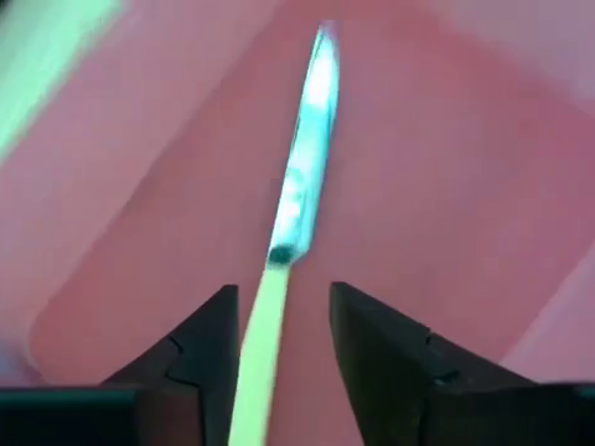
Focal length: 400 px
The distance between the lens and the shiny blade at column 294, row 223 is 16.0 centimeters.
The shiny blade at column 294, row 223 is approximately 1.5 centimeters in width.
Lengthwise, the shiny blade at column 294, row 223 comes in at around 10.0 centimeters.
